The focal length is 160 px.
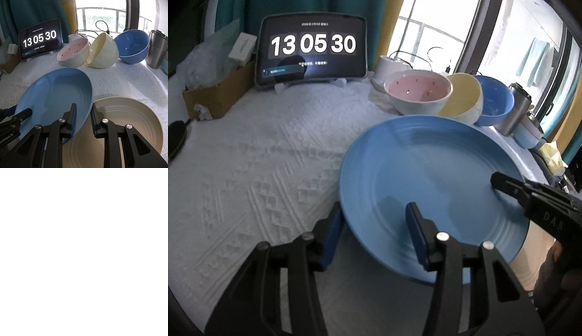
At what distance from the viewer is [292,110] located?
8.45 inches

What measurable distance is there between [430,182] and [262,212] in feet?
0.549

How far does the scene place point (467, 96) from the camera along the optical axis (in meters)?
0.242

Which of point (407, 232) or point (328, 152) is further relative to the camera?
point (328, 152)

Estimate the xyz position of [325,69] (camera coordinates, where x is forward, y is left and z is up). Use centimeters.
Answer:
(27.8, 10.4, 20.6)

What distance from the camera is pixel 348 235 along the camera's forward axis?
12.2 centimetres

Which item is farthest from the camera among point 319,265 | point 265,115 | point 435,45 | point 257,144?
point 435,45

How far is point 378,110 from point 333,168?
0.151 metres

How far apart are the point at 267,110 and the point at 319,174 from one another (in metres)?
0.163

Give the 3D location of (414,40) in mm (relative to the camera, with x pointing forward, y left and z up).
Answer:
(1415, -488, 1531)

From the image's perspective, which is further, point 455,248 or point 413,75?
point 413,75

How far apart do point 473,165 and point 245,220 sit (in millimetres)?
249

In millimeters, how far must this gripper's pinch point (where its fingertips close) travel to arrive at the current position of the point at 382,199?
12

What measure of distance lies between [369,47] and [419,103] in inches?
9.80

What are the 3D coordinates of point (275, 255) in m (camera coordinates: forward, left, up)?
(0.063, 0.052, -0.047)

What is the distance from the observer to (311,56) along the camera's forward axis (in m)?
0.253

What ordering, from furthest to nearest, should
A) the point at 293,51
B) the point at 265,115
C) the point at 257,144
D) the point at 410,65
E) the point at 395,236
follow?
the point at 410,65
the point at 293,51
the point at 265,115
the point at 257,144
the point at 395,236

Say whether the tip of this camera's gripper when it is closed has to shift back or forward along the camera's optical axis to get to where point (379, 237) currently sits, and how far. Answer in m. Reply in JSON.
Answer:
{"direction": "back", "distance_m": 0.024}

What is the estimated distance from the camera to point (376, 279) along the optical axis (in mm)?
102

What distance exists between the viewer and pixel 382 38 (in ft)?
1.022

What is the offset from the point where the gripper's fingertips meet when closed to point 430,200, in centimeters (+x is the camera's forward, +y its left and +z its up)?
(1.1, -5.3, 0.3)

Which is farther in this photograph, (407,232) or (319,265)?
(407,232)

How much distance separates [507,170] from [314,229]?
0.675ft

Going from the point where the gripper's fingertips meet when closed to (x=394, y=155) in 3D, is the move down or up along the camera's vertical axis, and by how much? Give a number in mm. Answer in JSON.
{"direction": "up", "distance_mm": 47}

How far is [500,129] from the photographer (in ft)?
1.188

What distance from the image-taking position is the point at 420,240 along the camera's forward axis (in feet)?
0.259

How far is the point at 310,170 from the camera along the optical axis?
0.155 m
